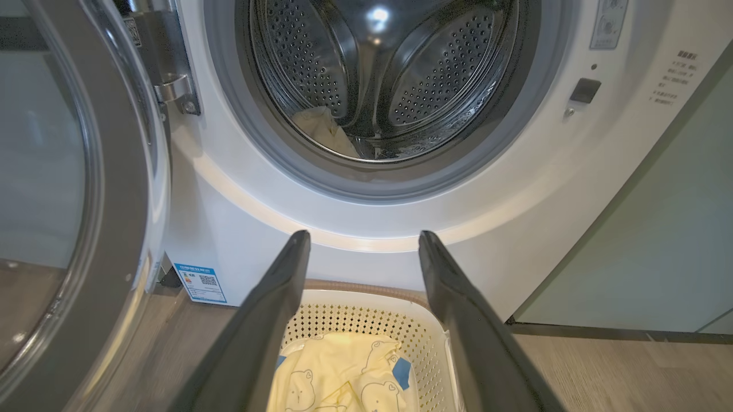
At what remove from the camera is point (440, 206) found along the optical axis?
375mm

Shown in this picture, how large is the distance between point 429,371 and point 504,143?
1.196 feet

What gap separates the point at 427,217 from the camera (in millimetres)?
388

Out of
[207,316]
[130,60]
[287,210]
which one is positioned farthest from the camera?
[207,316]

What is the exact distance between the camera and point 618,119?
10.65 inches

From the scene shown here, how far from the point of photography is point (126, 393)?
16.83 inches

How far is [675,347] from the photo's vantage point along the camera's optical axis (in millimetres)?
604

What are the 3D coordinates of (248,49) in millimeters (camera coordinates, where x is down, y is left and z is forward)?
(-162, 128, 298)

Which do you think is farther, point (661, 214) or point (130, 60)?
point (661, 214)

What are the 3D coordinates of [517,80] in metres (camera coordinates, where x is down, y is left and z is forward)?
(-0.123, -0.156, 0.286)

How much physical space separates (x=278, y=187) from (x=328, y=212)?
75mm

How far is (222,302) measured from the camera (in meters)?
0.521

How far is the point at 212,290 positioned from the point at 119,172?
0.384 meters

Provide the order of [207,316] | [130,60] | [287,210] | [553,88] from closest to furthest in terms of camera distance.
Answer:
[130,60] → [553,88] → [287,210] → [207,316]

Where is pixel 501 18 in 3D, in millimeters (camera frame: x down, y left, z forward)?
(-181, -134, 272)

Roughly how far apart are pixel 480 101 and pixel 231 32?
0.281 m

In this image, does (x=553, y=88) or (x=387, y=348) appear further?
(x=387, y=348)

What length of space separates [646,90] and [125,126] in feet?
1.362

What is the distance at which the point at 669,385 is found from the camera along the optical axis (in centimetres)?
53.7

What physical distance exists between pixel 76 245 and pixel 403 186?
1.044 feet

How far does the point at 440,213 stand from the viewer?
1.250 ft

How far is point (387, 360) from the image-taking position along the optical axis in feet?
1.571
